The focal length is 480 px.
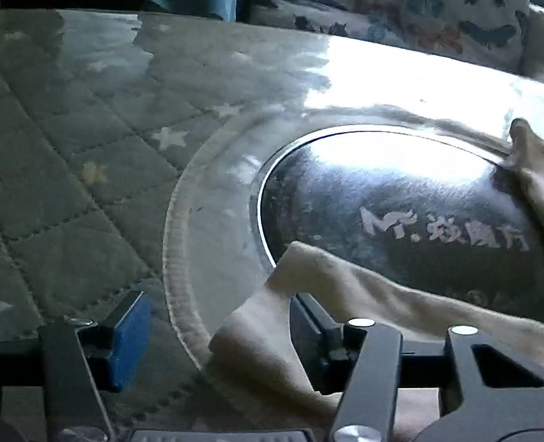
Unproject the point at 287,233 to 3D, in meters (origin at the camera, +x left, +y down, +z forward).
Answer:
(-0.008, 0.007, 0.250)

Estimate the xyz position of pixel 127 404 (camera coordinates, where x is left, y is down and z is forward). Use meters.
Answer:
(0.050, 0.067, 0.157)

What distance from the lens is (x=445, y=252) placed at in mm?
256

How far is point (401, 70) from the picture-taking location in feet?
1.57

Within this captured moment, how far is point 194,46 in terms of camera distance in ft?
1.48

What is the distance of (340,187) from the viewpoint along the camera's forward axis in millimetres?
292

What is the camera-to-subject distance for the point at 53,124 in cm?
29.7

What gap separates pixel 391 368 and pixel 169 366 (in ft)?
0.35

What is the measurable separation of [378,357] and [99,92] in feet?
1.05

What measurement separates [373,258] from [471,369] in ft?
0.52

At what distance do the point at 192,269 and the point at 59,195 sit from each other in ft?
0.30

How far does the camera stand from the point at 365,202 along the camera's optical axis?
282 millimetres

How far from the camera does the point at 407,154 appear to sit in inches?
13.28

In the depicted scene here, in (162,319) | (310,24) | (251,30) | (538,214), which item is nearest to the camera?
(162,319)

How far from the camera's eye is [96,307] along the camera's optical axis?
0.19 meters

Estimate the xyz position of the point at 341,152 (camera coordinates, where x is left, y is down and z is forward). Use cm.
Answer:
(-4.8, -4.7, 32.3)

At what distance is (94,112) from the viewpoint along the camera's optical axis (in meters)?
0.32

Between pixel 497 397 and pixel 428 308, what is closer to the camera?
pixel 497 397

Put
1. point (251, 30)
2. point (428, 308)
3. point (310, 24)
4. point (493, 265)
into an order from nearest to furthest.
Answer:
point (428, 308) < point (493, 265) < point (251, 30) < point (310, 24)

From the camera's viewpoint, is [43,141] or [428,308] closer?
[428,308]

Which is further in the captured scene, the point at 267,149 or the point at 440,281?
the point at 267,149

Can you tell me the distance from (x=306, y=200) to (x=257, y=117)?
10.0 cm

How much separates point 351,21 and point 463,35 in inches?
18.67
